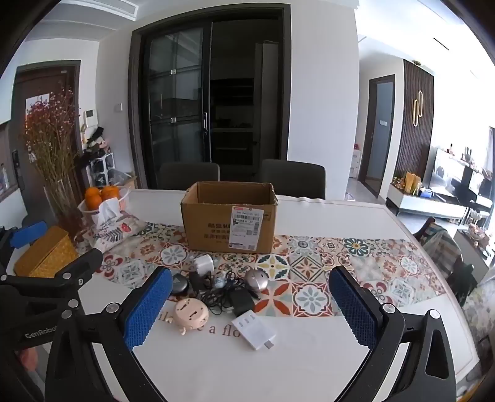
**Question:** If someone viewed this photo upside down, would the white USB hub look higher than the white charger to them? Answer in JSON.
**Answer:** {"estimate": "yes"}

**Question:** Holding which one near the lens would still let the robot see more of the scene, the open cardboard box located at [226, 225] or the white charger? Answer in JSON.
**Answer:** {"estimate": "the white charger"}

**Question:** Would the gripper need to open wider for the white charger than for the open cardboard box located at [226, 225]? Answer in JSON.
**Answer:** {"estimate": "no"}

